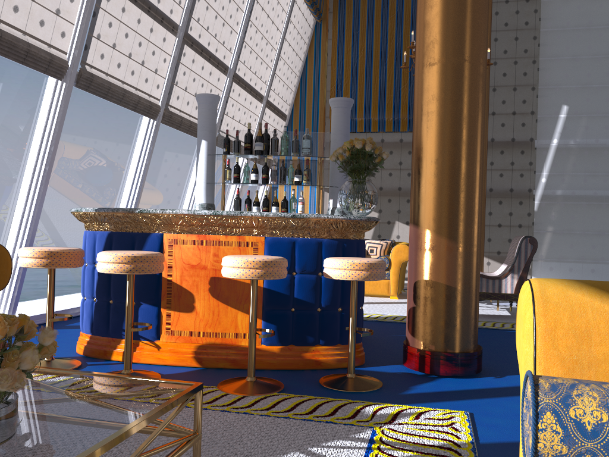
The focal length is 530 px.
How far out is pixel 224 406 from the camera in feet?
9.09

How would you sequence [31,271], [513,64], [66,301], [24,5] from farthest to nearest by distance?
[31,271] > [513,64] > [66,301] > [24,5]

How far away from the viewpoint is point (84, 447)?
9.57 feet

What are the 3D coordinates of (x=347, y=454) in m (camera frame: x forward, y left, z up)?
(2.21, -0.13, -0.93)

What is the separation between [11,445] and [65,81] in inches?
122

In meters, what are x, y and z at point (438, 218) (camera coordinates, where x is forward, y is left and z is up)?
(3.54, -0.82, 0.10)

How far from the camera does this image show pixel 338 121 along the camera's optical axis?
4874 millimetres

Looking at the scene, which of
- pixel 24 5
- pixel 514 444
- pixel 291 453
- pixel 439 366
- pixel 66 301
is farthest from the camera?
pixel 66 301

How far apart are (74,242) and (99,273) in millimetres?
23788

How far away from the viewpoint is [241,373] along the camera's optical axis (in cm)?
346

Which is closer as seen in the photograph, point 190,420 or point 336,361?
point 190,420

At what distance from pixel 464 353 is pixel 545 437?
254cm

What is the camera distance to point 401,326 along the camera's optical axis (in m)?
5.49

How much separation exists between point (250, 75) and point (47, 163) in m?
4.17

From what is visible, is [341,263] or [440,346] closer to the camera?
[341,263]

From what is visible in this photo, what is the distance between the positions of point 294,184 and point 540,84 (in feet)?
21.2

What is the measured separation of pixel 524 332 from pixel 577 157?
28.9ft

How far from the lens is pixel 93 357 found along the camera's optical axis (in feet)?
12.3

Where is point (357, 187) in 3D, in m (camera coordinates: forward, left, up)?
(3.66, -0.29, 0.33)

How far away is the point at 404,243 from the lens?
27.8ft

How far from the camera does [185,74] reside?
20.7 ft

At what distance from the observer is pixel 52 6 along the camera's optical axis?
13.6ft
